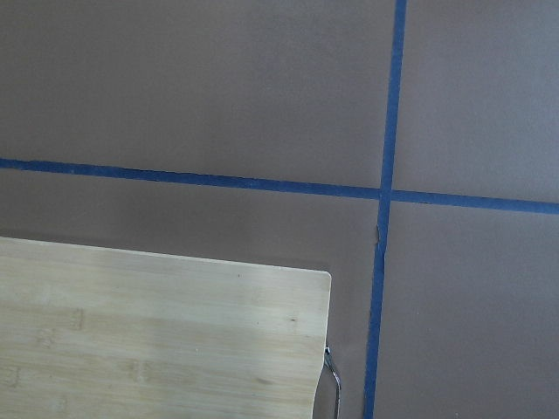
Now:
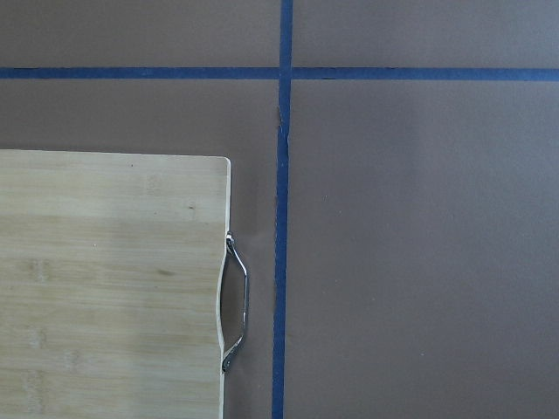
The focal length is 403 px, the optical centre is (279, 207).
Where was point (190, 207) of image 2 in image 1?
[292, 319]
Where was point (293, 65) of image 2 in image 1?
[393, 187]
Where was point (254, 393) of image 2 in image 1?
out of view
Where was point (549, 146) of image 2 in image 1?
out of view
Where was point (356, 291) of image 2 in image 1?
[441, 407]
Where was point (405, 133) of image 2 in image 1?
[495, 259]
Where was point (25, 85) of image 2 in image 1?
[135, 186]
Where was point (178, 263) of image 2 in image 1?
[277, 372]
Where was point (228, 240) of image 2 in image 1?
[325, 352]
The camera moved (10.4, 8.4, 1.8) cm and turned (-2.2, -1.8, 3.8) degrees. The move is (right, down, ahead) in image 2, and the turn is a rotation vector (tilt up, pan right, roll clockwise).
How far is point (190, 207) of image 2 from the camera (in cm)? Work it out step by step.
Match in image 1: (292, 319)
Lens distortion: small
Corrected for the turn = (292, 319) rotated by (2.2, 1.8, -3.8) degrees = (311, 301)
Shift in x = 311 - 190 = 121 px
Pixels from centre = 311 - 279 = 32 px
Depth = (focal length · move right - pixels from centre · move ahead) / shift = (403 · 10.4 - 32 · 1.8) / 121 = (4191.2 - 57.6) / 121 = 4133.6 / 121 = 34.2 cm
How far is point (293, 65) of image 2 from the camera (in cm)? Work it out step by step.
Match in image 1: (393, 187)
Lens distortion: small
Corrected for the turn = (393, 187) rotated by (2.2, 1.8, -3.8) degrees = (405, 163)
Shift in x = 405 - 293 = 112 px
Pixels from centre = 405 - 279 = 126 px
Depth = (focal length · move right - pixels from centre · move ahead) / shift = (403 · 10.4 - 126 · 1.8) / 112 = (4191.2 - 226.8) / 112 = 3964.4 / 112 = 35.4 cm
